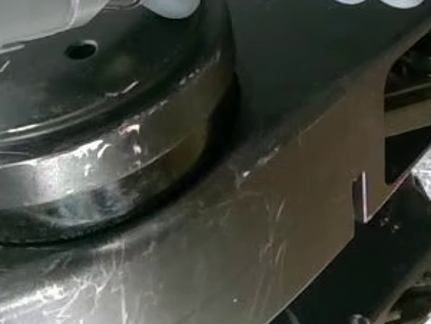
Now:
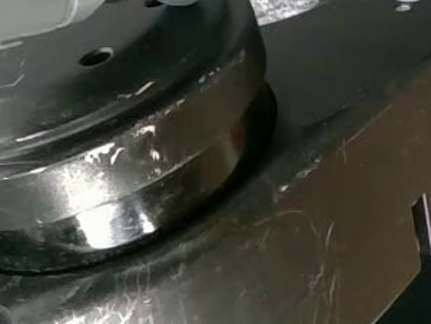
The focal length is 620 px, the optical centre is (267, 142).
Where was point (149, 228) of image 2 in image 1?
[125, 209]
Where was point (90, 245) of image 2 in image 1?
[70, 222]
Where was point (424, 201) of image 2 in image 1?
[363, 178]
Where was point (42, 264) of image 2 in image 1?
[22, 236]
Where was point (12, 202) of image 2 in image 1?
[1, 188]
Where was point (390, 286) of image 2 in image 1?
[326, 251]
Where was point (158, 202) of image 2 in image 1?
[134, 188]
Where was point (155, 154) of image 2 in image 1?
[137, 148]
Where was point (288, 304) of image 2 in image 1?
[239, 271]
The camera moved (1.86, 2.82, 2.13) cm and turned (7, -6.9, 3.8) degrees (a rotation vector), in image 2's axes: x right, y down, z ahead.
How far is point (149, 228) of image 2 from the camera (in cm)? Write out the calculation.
Match in image 1: (125, 209)
Lens distortion: small
With the camera's turn undone = (125, 209) rotated by (-7, 6.9, -3.8) degrees = (207, 292)
Shift in y = 292 - 228 = 64 px
Pixels from centre = 292 - 142 = 150 px
Depth = (focal length * move down - pixels from centre * move ahead) / shift = (620 * 2.82 - 150 * 2.13) / 64 = (1748.4 - 319.5) / 64 = 1428.9 / 64 = 22.3 cm
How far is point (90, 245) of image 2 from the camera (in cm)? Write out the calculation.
Match in image 1: (70, 222)
Lens distortion: small
With the camera's turn undone = (70, 222) rotated by (-7, 6.9, -3.8) degrees = (154, 308)
Shift in x = 154 - 90 = 64 px
Pixels from centre = 154 - 267 = -113 px
Depth = (focal length * move right - pixels from centre * move ahead) / shift = (620 * 1.86 - (-113) * 2.13) / 64 = (1153.2 - (-240.69)) / 64 = 1393.89 / 64 = 21.8 cm
